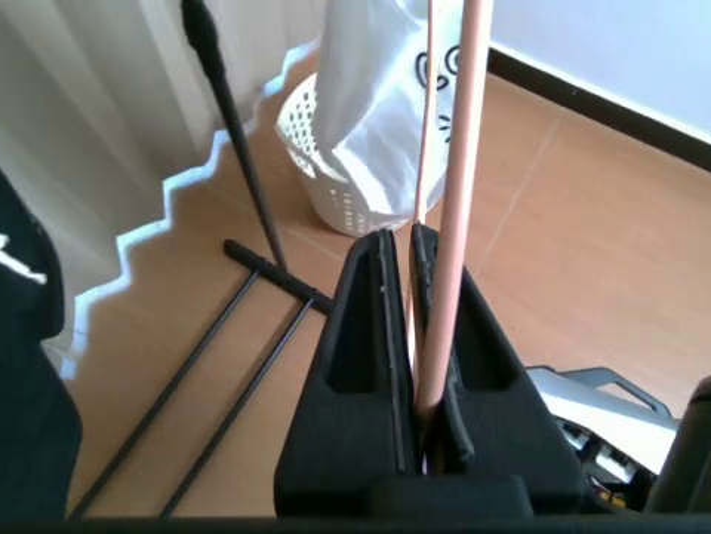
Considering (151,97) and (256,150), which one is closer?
(151,97)

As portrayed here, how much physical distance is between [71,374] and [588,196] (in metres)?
1.47

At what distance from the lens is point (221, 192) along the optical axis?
1.41m

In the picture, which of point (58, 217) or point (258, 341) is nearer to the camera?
point (58, 217)

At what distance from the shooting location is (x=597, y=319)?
125.8cm

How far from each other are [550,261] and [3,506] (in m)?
1.25

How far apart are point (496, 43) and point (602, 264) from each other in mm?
746

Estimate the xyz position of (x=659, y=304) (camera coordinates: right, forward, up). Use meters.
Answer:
(0.811, 1.270, -0.100)

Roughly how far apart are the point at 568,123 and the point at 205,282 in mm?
1194

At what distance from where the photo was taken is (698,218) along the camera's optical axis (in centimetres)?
137.1

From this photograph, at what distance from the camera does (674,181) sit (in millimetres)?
1424

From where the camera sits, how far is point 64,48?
875 mm

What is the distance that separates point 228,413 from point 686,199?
1.41 metres

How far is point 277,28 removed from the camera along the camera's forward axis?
1.40 m

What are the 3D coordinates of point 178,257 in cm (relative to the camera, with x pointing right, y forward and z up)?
(-47.9, 132.8, 2.7)

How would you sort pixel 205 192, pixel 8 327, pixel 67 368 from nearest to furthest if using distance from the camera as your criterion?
1. pixel 8 327
2. pixel 67 368
3. pixel 205 192

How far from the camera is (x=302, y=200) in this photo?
1.40 m

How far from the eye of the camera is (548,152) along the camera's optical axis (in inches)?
57.83

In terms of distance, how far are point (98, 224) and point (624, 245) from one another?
1.39 meters

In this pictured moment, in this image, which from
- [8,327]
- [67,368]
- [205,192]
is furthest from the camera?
[205,192]

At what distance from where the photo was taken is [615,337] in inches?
48.70

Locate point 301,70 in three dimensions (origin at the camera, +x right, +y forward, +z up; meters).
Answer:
(-0.175, 1.590, 0.643)
